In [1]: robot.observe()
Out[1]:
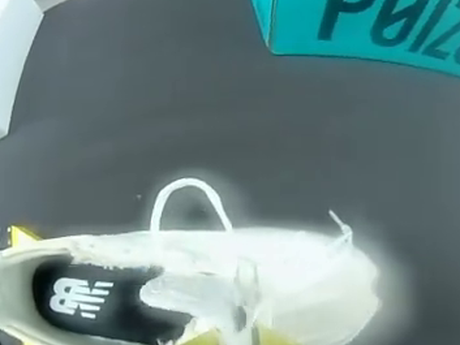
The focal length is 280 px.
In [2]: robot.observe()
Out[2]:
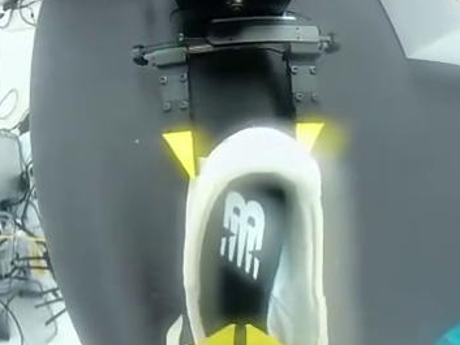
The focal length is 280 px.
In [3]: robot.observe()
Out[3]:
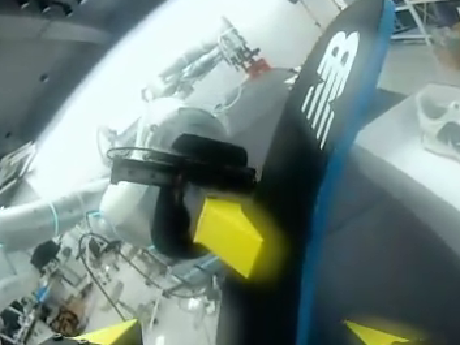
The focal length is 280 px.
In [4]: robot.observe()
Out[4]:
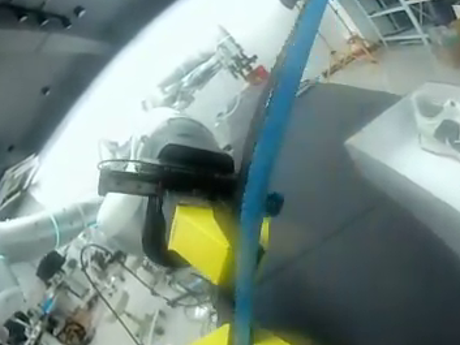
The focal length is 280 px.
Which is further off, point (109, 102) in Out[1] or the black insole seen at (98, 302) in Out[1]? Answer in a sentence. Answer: Of point (109, 102) in Out[1] and the black insole seen at (98, 302) in Out[1], the more remote from the camera is point (109, 102) in Out[1].
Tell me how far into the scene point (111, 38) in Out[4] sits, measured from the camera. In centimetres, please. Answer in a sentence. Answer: From the lens, point (111, 38) in Out[4] is about 392.9cm away.
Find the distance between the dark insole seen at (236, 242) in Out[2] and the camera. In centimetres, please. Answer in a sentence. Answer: In camera coordinates, the dark insole seen at (236, 242) in Out[2] has a depth of 18.5cm.
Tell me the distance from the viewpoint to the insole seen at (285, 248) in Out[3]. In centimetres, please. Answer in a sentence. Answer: The distance from the camera to the insole seen at (285, 248) in Out[3] is 9.4cm.
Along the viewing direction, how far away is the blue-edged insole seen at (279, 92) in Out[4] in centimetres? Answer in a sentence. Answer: The distance between the lens and the blue-edged insole seen at (279, 92) in Out[4] is 7.8cm.
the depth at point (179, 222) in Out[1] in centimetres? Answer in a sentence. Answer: The estimated depth of point (179, 222) in Out[1] from the camera is 22.4cm.
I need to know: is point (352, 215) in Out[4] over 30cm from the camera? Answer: yep
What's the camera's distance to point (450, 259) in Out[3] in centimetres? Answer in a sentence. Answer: From the lens, point (450, 259) in Out[3] is about 29.7cm away.
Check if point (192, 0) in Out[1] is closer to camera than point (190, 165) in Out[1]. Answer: nope
